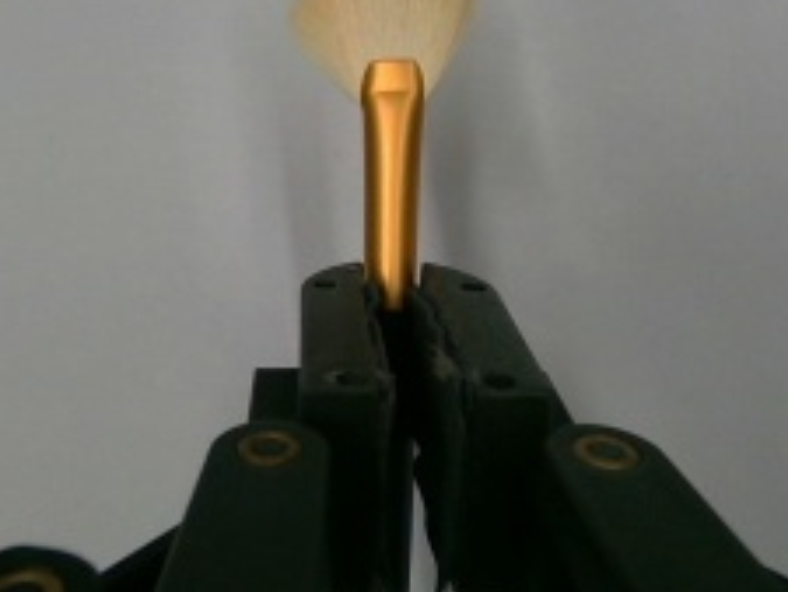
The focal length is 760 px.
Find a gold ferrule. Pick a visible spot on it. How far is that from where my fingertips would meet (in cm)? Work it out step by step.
Where the fingertips would meet: at (374, 314), depth ≈ 11.2 cm
Gold ferrule: at (394, 78), depth ≈ 8.5 cm
Ahead = object depth - fingertip depth = 8.5 - 11.2 = -2.7 cm
Right of the fingertips ≈ 0.0 cm
Down from the fingertips ≈ -2.8 cm
Distance = sqrt(ahead^2 + right^2 + down^2) = sqrt((-2.7)^2 + 0.0^2 + (-2.8)^2) = 3.9 cm
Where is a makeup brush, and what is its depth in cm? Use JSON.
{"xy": [379, 15], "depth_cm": 8.7}
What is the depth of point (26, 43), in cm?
15.4
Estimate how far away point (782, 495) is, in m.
0.13
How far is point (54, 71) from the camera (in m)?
0.15
